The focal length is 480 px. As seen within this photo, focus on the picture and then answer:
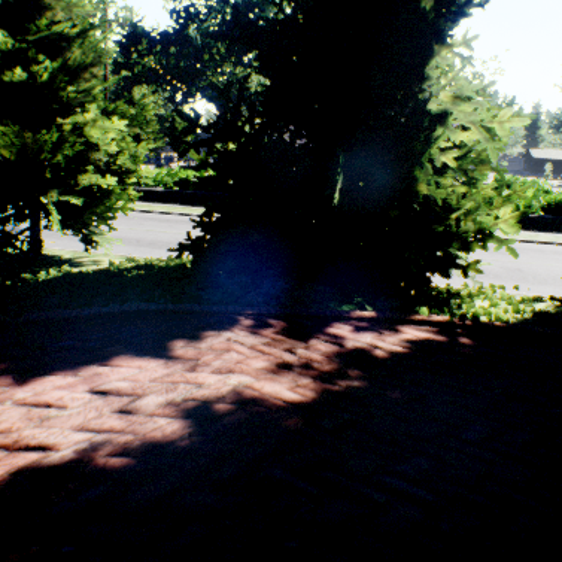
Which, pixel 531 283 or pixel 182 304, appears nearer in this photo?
pixel 182 304

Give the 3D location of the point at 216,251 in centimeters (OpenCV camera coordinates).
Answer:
(-94, -47, 719)

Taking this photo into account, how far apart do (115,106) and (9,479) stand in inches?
287

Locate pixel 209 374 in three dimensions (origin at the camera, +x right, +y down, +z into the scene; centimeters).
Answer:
(-50, 66, 359)

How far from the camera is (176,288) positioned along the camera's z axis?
5.36 meters

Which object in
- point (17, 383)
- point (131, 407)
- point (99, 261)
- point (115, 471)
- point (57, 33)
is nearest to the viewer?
point (115, 471)

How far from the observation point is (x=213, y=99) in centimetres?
543

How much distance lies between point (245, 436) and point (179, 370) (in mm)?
963

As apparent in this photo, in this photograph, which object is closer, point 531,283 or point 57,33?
point 57,33

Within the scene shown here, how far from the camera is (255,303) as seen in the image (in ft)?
17.6

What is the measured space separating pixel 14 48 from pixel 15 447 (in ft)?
22.5

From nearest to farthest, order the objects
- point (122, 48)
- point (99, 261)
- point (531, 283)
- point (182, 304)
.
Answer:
point (182, 304)
point (99, 261)
point (531, 283)
point (122, 48)

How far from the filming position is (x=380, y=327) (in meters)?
5.01

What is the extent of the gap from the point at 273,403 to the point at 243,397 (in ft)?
0.67

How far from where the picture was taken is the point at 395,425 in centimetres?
319

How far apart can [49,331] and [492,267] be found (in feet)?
44.4

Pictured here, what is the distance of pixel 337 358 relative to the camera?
4.14 meters

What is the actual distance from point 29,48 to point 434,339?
763 cm

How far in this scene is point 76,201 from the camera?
7.72 metres

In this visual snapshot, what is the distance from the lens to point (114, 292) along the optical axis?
528cm

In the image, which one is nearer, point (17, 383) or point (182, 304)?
point (17, 383)

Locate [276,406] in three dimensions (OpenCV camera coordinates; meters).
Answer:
(-0.02, 0.80, 3.23)

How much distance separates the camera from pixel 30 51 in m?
7.28
